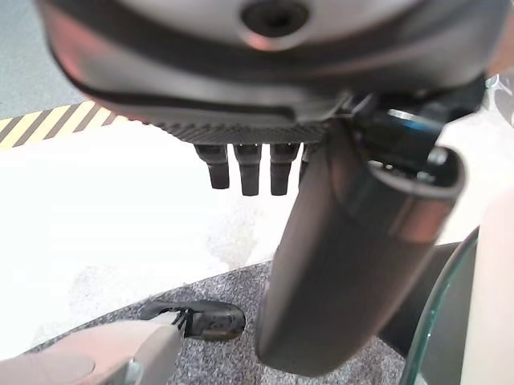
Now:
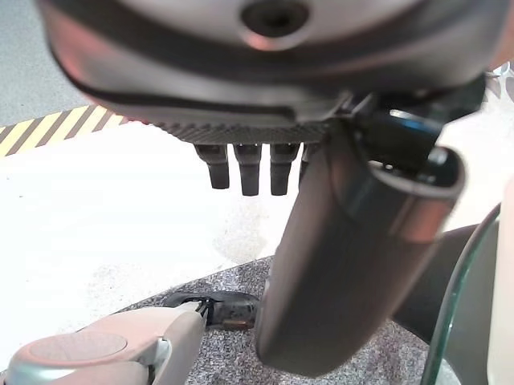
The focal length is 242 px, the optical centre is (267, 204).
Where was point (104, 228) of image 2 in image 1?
[81, 233]
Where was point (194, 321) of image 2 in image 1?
[169, 336]
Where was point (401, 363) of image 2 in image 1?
[382, 375]
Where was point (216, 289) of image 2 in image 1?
[197, 298]
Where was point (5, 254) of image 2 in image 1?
out of view
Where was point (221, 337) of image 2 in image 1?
[200, 348]
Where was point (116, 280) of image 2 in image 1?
[92, 287]
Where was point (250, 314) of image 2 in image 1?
[231, 324]
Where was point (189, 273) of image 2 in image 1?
[169, 281]
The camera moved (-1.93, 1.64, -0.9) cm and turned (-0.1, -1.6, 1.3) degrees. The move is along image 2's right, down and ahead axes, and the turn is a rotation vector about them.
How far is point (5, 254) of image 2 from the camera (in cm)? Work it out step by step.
In image 1: out of view, so can't triangulate
Depth ~ 49.5 cm
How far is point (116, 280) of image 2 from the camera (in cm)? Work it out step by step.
In image 1: (92, 287)
Lens distortion: small
Without the rotation = (92, 287) rotated by (0.1, 1.6, -1.3) degrees = (104, 289)
Shift in x = 104 - 116 = -12 px
Pixels from centre = 104 - 267 = -163 px
Depth = (focal length * move right - pixels from centre * move ahead) / shift = (242 * (-1.93) - (-163) * (-0.9)) / (-12) = (-467.06 - 146.7) / (-12) = -613.76 / (-12) = 51.1 cm
